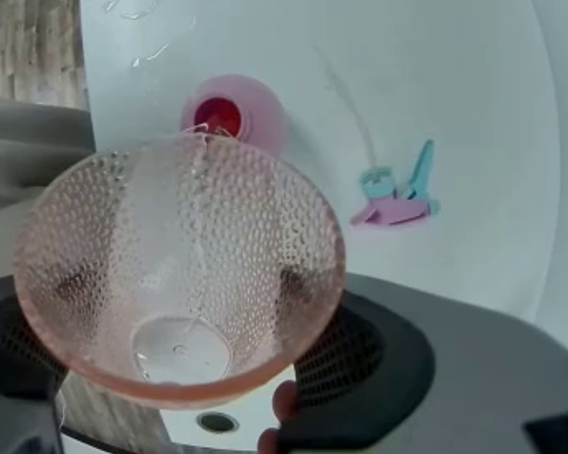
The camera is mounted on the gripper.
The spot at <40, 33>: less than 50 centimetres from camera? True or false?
False
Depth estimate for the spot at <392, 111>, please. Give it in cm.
Approx. 25.4 centimetres
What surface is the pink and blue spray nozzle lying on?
A white tabletop
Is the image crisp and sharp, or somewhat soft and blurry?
Somewhat soft and blurry
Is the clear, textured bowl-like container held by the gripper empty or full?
It looks empty, apart from a little wetness inside.
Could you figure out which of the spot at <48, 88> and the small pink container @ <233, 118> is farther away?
The spot at <48, 88>
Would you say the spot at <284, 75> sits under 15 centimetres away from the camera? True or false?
False
